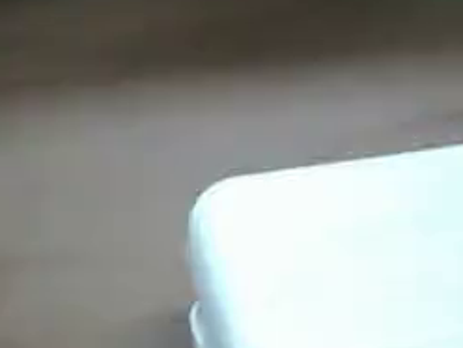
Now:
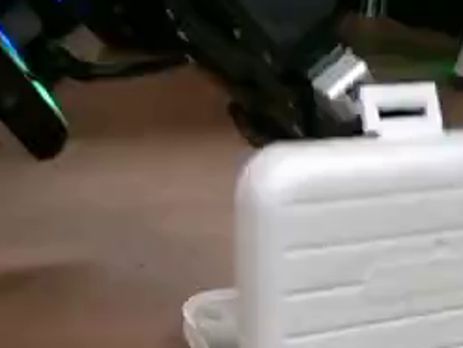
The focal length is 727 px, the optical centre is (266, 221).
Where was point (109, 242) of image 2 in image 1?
[115, 213]
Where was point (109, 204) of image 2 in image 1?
[122, 163]
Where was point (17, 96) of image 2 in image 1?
moved
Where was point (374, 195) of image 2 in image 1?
moved
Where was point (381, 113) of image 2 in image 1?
moved
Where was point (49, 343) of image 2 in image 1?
out of view
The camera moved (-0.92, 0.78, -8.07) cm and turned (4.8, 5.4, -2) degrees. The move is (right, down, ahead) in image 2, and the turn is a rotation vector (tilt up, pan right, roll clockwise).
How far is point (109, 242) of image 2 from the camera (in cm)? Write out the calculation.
Match in image 1: (115, 213)
Lens distortion: small
With the camera's turn undone = (115, 213) rotated by (-4.8, -5.4, 2) degrees = (41, 268)
Parallax in x = 41 − 109 = -68 px
Pixels from centre = 41 − 266 = -225 px
Depth = (focal length × move right − pixels from centre × move ahead) / parallax = (727 × (-0.92) − (-225) × (-8.07)) / (-68) = (-668.84 − 1815.75) / (-68) = -2484.59 / (-68) = 36.5 cm
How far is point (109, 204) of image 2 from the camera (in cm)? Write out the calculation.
Match in image 1: (122, 163)
Lens distortion: small
With the camera's turn undone = (122, 163) rotated by (-4.8, -5.4, 2) degrees = (51, 217)
Parallax in x = 51 − 109 = -58 px
Pixels from centre = 51 − 266 = -215 px
Depth = (focal length × move right − pixels from centre × move ahead) / parallax = (727 × (-0.92) − (-215) × (-8.07)) / (-58) = (-668.84 − 1735.05) / (-58) = -2403.89 / (-58) = 41.4 cm
